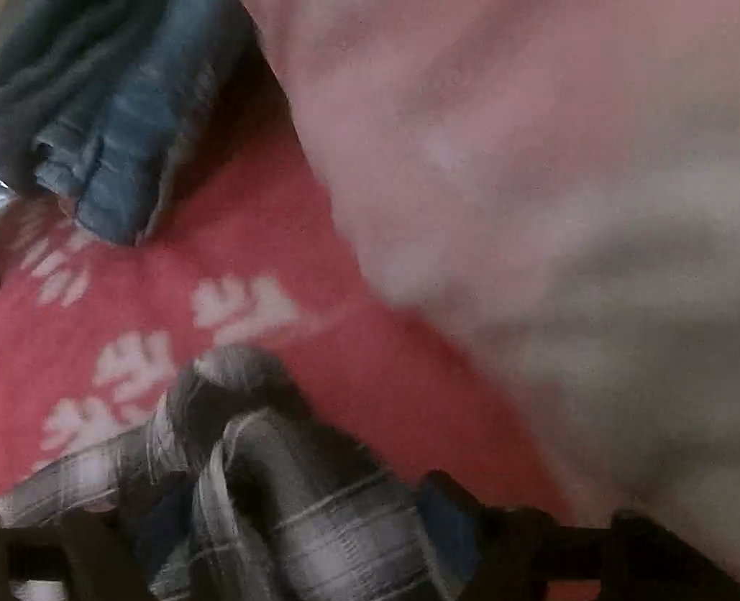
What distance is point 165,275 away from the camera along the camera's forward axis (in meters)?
0.209

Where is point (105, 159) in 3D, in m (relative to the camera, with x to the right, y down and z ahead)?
(-0.111, -0.063, 0.205)

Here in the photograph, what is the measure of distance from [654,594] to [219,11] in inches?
9.57

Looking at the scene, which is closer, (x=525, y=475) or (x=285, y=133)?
(x=525, y=475)

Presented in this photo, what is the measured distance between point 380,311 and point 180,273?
86mm

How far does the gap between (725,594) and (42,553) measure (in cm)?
10.9

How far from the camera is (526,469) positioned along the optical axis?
0.479ft

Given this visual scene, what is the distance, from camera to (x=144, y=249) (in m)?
0.220

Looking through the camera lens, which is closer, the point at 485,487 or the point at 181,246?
the point at 485,487

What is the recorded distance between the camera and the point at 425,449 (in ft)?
0.505

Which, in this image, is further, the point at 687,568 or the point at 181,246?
the point at 181,246

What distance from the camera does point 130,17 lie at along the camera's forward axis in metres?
0.195

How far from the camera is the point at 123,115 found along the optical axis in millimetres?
198

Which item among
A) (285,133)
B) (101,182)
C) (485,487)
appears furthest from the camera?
(285,133)

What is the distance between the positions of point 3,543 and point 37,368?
14.8 cm

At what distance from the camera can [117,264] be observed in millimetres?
217

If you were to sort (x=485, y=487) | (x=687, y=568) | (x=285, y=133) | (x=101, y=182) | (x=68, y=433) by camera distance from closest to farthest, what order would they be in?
1. (x=687, y=568)
2. (x=485, y=487)
3. (x=68, y=433)
4. (x=101, y=182)
5. (x=285, y=133)

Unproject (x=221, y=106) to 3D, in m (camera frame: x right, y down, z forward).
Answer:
(-0.077, -0.107, 0.271)

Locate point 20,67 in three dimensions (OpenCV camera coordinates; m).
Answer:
(-0.139, -0.102, 0.173)

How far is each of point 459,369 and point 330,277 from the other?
5.9cm

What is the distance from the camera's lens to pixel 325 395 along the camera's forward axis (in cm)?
17.0

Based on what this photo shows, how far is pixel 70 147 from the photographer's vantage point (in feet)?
0.635
